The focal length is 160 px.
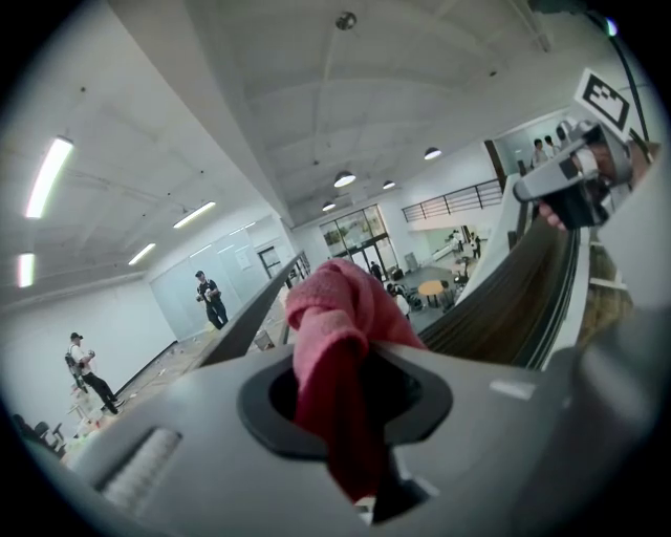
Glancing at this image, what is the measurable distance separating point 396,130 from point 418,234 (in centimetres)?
607.0

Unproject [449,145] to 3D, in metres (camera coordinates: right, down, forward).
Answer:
(3.683, -3.760, 3.822)

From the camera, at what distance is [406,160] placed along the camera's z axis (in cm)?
579.2

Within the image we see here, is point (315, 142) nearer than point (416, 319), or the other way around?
point (315, 142)

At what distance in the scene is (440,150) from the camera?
420.2cm

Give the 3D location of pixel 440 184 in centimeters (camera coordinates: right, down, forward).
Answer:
(417.8, -304.7, 530.7)

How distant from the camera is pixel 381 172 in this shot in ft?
22.636

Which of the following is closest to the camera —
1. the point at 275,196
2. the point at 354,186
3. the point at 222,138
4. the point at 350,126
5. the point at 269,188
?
the point at 222,138

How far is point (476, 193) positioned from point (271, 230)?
25.847 ft

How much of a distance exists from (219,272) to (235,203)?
2.027 m

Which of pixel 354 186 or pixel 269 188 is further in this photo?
pixel 354 186

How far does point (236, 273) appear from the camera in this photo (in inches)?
159.27

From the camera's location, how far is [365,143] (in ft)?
14.067

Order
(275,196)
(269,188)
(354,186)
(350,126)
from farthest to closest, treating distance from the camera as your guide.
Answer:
(354,186)
(350,126)
(275,196)
(269,188)

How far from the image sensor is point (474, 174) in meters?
3.827

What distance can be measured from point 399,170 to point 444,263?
17.000 feet

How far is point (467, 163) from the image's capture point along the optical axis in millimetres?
3890

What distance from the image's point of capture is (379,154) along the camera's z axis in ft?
16.992

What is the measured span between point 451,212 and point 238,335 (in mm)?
7248

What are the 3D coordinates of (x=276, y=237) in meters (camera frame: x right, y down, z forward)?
(-2.571, -0.947, 6.410)

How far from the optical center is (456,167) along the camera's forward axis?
433.0cm

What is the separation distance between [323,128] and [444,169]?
187.40 inches
